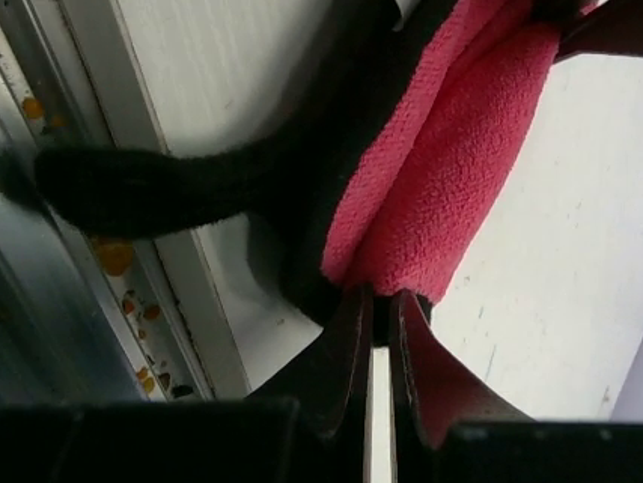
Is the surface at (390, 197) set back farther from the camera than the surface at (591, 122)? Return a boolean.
False
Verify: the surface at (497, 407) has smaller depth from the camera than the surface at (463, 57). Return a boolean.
True
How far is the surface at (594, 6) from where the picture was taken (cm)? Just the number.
15.5
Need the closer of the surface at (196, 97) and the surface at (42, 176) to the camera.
surface at (42, 176)
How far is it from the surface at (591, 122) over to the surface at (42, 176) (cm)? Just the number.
32.4
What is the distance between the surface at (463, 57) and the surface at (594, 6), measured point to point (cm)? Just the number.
4.0
